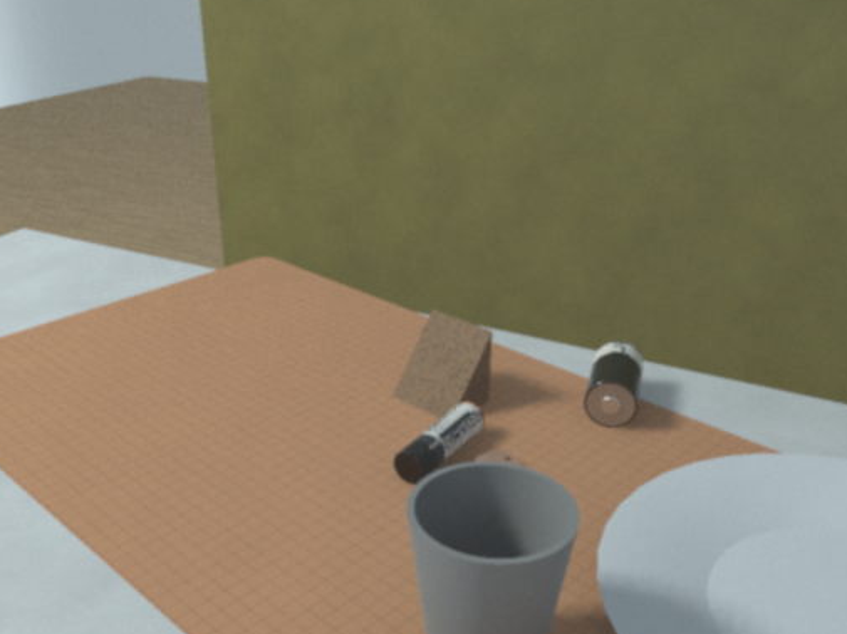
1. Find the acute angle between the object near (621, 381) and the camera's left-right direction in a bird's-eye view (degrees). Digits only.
75
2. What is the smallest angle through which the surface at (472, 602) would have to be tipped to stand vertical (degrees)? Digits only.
7
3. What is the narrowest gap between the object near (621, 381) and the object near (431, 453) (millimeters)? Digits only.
66
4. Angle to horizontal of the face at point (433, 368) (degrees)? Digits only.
53
